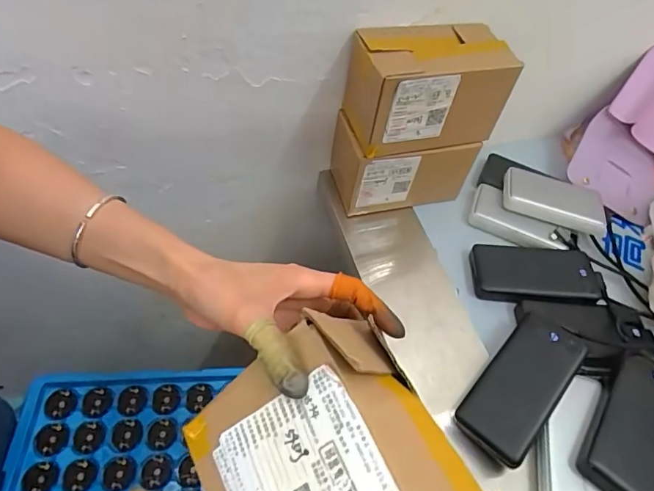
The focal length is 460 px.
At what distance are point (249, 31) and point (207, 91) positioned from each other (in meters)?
0.090

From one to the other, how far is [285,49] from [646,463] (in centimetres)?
56.8

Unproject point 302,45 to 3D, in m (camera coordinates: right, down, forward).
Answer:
(-0.028, -0.228, 0.496)

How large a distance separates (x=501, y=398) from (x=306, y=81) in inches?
16.48

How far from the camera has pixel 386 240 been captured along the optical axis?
0.729m

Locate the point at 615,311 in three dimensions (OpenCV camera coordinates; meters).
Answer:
(0.371, 0.082, 0.591)

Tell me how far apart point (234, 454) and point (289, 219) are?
0.497m

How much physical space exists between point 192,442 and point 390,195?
1.345ft

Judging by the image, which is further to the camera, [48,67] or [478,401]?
[478,401]

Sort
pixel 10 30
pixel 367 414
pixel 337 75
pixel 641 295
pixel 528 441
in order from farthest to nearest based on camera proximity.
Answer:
pixel 641 295 → pixel 337 75 → pixel 528 441 → pixel 10 30 → pixel 367 414

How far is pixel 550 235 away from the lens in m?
0.633

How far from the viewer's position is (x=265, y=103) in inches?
21.87

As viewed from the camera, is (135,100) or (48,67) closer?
(48,67)

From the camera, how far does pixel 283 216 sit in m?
0.761

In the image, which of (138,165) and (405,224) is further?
(405,224)

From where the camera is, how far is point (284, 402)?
292 millimetres

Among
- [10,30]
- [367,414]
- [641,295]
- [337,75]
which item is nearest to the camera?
[367,414]

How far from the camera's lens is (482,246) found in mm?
619

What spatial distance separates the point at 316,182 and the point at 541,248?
0.341 metres

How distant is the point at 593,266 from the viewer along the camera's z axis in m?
0.626

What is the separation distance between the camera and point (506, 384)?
510 mm

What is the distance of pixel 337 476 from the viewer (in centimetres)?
26.7

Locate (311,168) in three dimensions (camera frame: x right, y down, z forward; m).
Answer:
(-0.023, -0.120, 0.691)
